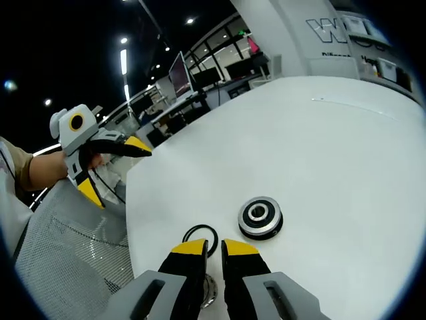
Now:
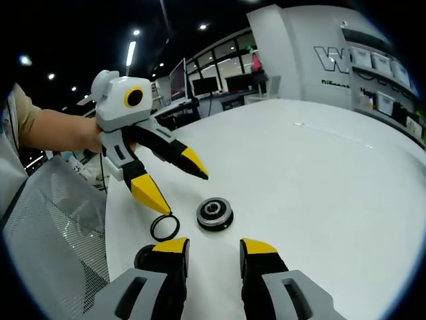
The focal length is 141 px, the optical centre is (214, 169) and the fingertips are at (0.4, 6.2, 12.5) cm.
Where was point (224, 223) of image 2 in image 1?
[274, 229]
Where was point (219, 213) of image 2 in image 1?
[268, 217]
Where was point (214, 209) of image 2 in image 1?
[261, 213]
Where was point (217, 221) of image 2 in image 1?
[267, 229]
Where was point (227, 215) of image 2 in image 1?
[277, 219]
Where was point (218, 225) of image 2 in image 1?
[268, 233]
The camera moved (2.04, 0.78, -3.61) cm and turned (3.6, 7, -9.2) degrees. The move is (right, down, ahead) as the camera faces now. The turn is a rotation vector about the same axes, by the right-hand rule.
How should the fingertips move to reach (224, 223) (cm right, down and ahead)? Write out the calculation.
Same point in image 1: (274, 229)
Lens distortion: too large to triangulate
Estimated depth: about 15.2 cm
Right of the camera: about 1.1 cm
Down from the camera: about 6.2 cm
From the fingertips = (right, down, depth) - fingertips = (1.1, 6.2, 15.2) - (0.4, 6.2, 12.5) = (0.7, 0.0, 2.7) cm
Would the fingertips close on that exact spot? no
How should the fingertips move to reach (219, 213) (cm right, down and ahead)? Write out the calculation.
Same point in image 1: (268, 217)
Lens distortion: too large to triangulate
Estimated depth: about 15.6 cm
Right of the camera = (x - centre x) * depth / focal length = (219 - 214) * 15.6 / 141 = 0.6 cm
Down from the camera = (y - centre y) * depth / focal length = (213 - 169) * 15.6 / 141 = 4.9 cm
From the fingertips = (right, down, depth) - fingertips = (0.6, 4.9, 15.6) - (0.4, 6.2, 12.5) = (0.2, -1.3, 3.1) cm
Would the fingertips close on that exact spot? no
